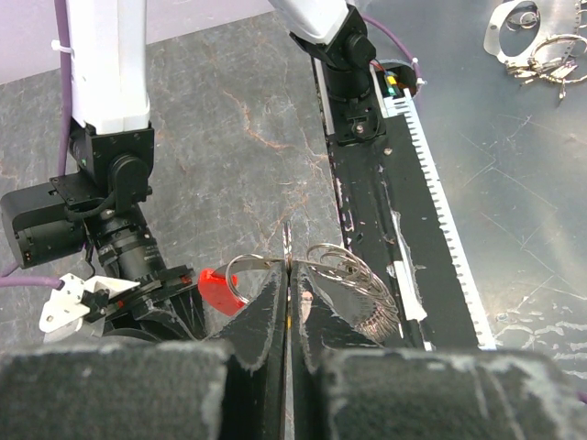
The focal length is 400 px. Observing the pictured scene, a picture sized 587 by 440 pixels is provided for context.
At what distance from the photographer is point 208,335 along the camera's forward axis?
0.464 metres

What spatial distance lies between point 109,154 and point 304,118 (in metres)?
0.328

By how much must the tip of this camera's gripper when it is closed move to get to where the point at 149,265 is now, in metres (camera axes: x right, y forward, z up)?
(-0.135, 0.224, -0.024)

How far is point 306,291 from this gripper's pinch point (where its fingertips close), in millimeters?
36

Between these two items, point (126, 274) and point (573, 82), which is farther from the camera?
point (573, 82)

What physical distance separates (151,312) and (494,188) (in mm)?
409

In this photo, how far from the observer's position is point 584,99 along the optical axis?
20.10 inches

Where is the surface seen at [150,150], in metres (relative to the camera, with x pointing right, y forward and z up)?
(-0.131, 0.362, 0.063)

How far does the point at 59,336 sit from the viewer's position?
31.1 centimetres

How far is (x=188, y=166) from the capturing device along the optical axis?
601mm

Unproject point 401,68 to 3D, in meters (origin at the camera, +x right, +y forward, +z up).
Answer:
(0.166, 0.608, 0.233)

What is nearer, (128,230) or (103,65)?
(103,65)

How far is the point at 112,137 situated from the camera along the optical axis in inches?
13.15

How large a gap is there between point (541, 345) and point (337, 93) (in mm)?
398

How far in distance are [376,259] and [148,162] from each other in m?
0.271

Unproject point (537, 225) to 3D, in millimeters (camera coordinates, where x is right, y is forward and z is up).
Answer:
(276, 444, -6)

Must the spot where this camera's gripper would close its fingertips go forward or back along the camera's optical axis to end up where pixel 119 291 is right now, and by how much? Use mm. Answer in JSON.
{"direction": "forward", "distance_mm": 189}

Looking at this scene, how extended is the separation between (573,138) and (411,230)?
0.775ft

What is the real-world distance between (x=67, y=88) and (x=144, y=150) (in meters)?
0.077

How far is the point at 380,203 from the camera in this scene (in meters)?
0.500

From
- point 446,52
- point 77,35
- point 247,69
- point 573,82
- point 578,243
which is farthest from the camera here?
point 247,69

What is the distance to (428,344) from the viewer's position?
0.407 metres

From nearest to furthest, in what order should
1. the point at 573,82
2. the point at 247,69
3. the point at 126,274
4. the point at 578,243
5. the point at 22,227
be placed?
the point at 22,227, the point at 126,274, the point at 578,243, the point at 573,82, the point at 247,69

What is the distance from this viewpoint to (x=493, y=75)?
56.2cm

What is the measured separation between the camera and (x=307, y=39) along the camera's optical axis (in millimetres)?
473

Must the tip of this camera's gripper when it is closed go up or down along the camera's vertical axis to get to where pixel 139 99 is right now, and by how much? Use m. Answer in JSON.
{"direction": "up", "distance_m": 0.121}

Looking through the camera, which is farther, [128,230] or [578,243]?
[578,243]
